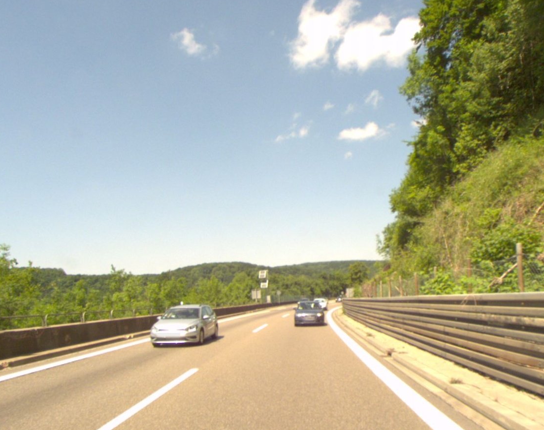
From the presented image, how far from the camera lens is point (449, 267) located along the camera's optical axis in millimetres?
20582

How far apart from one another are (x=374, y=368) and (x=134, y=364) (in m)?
6.43

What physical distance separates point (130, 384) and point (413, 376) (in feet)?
19.0

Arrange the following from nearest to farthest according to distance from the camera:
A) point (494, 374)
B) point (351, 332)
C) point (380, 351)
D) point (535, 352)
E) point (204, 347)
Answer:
point (535, 352) < point (494, 374) < point (380, 351) < point (204, 347) < point (351, 332)

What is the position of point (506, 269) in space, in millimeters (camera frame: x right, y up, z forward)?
(5372, -1263, 9994)

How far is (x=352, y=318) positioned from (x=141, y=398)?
2343cm

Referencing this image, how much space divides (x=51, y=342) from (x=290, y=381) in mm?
9234

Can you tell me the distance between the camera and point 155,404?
7.04 meters

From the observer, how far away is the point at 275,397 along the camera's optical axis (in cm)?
709

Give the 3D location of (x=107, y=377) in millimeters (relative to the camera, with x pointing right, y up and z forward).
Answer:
(-3757, -3709, 9844)

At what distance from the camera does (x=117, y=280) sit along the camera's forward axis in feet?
174

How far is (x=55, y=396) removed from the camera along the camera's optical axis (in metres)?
7.97

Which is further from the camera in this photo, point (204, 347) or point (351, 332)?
point (351, 332)

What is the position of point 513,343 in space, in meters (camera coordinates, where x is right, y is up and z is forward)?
(3.31, -1.75, 5.76)

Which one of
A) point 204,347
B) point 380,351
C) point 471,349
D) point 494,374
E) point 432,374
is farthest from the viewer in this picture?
point 204,347

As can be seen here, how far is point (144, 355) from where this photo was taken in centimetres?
1374

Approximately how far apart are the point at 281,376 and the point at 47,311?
60.6 ft

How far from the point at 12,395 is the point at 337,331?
15.4 metres

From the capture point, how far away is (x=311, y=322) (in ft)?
82.1

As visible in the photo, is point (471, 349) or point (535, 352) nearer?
point (535, 352)

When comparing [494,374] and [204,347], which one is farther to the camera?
[204,347]

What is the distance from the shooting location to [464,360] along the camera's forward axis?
752 cm

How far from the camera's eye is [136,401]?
7279 mm
